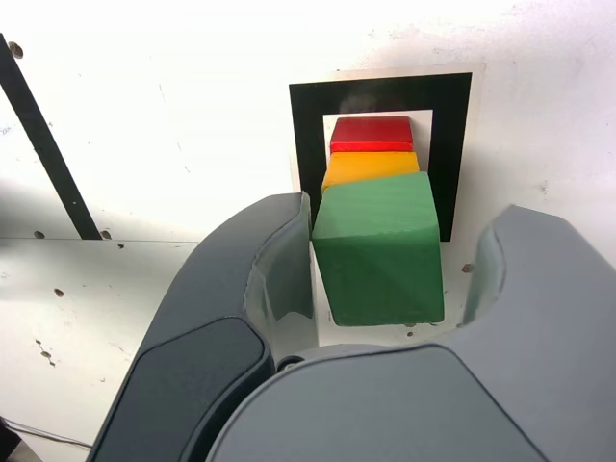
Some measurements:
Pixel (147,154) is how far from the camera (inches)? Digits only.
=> 10
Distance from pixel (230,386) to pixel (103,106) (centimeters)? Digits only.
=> 24
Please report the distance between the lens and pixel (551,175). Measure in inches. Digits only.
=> 8
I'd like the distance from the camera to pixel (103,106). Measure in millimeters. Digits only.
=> 238
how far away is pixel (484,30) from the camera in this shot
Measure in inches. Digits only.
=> 7
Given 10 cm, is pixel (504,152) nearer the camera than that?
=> No
